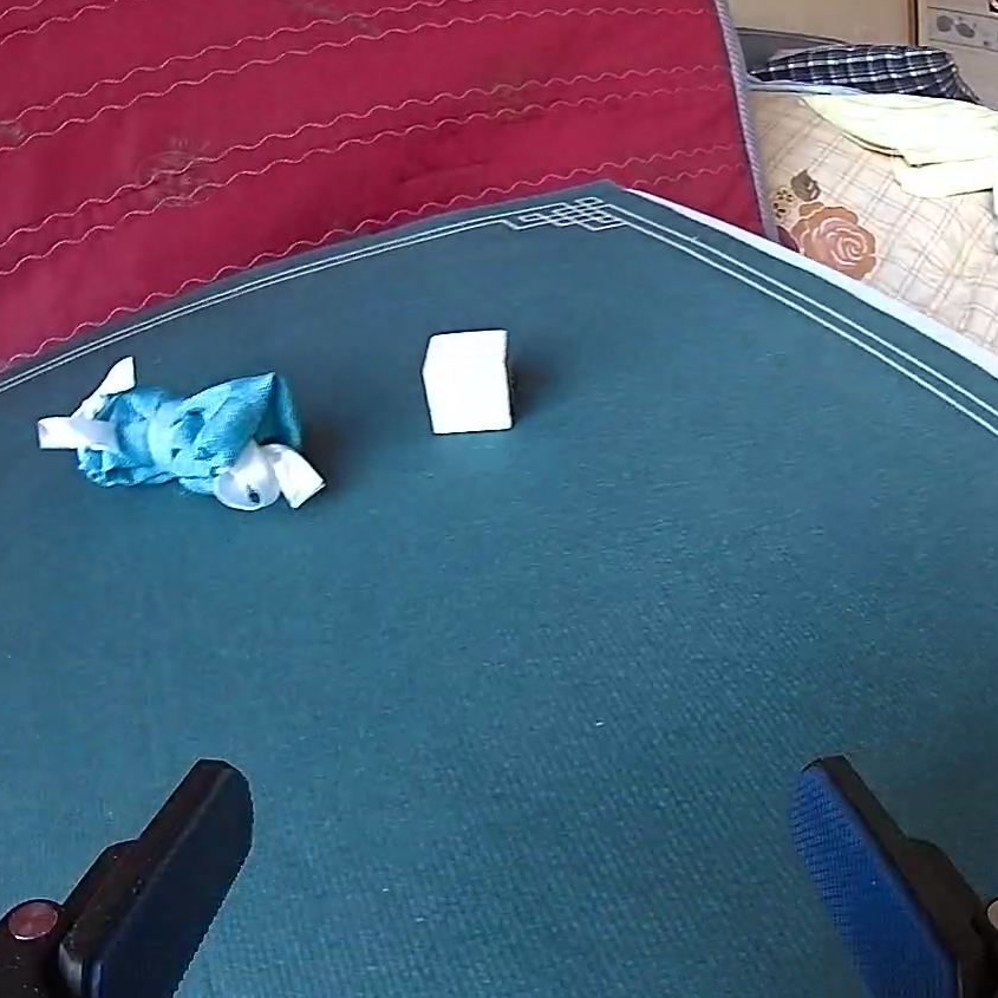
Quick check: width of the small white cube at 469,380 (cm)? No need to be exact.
3 centimetres

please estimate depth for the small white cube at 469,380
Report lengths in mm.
271 millimetres

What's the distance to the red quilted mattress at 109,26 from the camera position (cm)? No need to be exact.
40 centimetres

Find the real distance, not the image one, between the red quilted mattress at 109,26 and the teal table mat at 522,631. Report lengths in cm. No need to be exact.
61 centimetres

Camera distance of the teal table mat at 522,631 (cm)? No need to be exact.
21 centimetres

